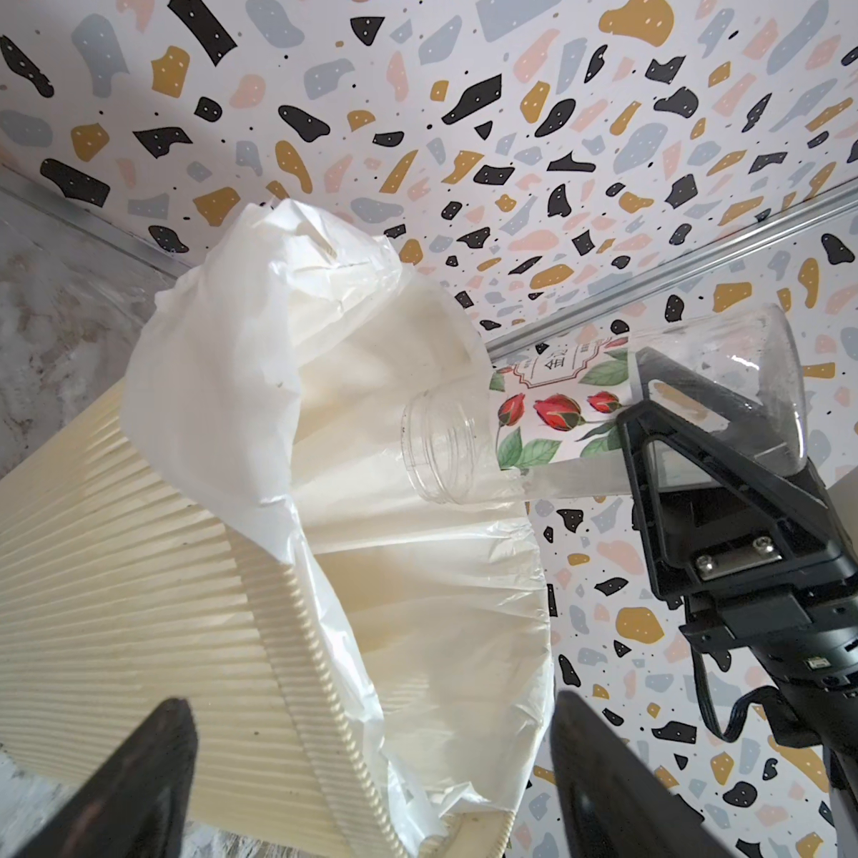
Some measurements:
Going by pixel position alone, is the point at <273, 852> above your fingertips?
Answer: no
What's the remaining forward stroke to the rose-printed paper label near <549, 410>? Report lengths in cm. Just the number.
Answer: 11.3
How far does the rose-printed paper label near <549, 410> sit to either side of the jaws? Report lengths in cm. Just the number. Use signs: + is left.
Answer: -6.9
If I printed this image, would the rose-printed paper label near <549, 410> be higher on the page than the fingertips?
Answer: yes
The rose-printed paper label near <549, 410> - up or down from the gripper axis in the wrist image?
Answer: up
